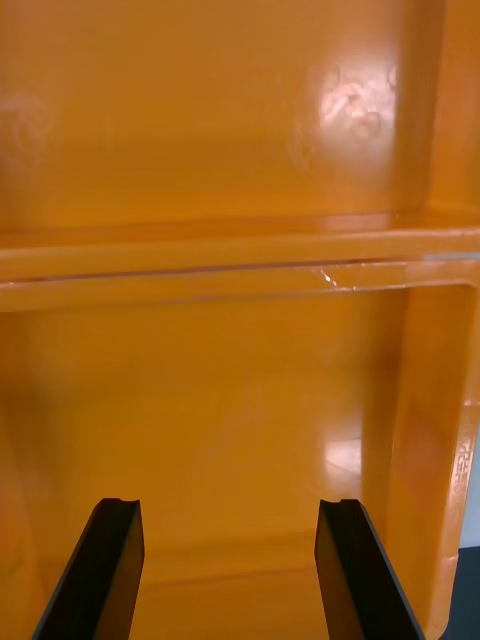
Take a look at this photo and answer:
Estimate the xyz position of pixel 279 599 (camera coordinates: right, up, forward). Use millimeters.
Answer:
(42, -247, 344)

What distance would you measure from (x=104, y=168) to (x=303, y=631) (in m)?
0.393

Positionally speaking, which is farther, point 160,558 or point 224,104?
point 160,558

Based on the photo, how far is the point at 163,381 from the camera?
11.46 inches

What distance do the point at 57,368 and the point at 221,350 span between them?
0.385 ft

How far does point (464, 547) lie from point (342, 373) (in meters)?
0.234

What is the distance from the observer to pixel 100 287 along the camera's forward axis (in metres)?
0.202

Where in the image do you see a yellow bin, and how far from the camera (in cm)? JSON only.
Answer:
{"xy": [240, 400], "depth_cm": 30.3}

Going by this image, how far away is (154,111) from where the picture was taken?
0.780 ft

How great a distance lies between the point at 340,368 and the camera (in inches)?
11.97

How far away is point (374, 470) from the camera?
0.337 metres

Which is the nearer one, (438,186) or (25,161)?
(25,161)

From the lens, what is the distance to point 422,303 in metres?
0.282

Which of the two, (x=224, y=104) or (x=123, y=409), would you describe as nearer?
(x=224, y=104)

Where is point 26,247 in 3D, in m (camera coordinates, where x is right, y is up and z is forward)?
(-0.103, 0.036, 0.196)

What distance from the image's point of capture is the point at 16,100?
229 millimetres

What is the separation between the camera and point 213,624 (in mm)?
326

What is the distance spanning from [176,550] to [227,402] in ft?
0.488
